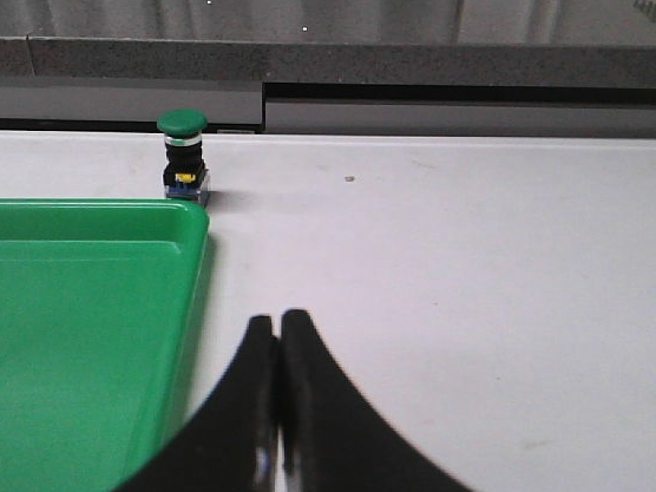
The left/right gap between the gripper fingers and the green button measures 3.0 inches left.
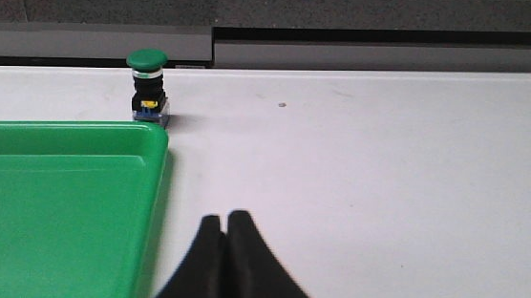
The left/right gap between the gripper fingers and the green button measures 3.0 inches left.
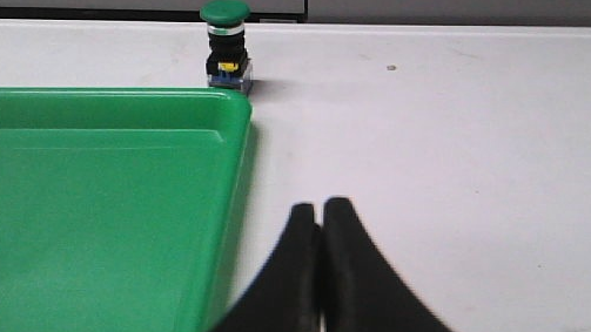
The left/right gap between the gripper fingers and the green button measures 3.1 inches left.
